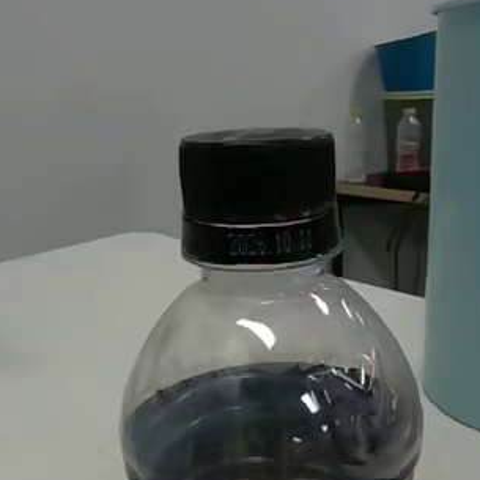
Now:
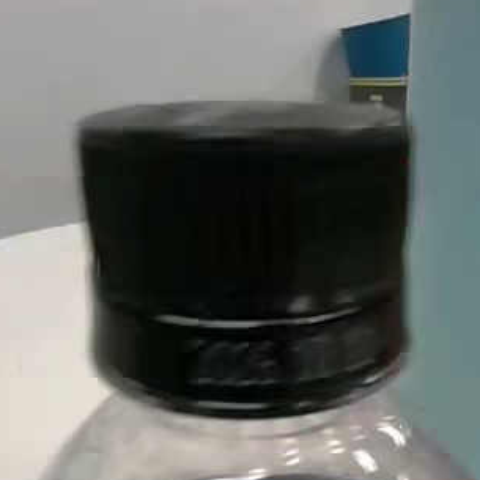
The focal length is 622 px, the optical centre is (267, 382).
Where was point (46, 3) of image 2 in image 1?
[99, 30]
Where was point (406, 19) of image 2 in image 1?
[434, 38]
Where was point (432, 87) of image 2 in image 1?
[454, 105]
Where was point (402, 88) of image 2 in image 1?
[429, 101]
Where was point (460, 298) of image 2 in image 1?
[478, 277]
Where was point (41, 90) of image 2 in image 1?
[94, 109]
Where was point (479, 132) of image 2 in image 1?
out of view
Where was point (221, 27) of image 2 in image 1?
[260, 47]
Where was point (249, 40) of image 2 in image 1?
[286, 58]
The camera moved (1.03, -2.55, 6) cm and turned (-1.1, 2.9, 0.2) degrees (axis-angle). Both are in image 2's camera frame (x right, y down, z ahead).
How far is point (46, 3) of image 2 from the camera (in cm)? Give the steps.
In image 1: (99, 30)
Lens distortion: too large to triangulate
Depth by eye: about 115.7 cm
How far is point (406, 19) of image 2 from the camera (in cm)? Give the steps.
In image 1: (434, 38)
Lens distortion: too large to triangulate
Depth by eye: about 163.7 cm
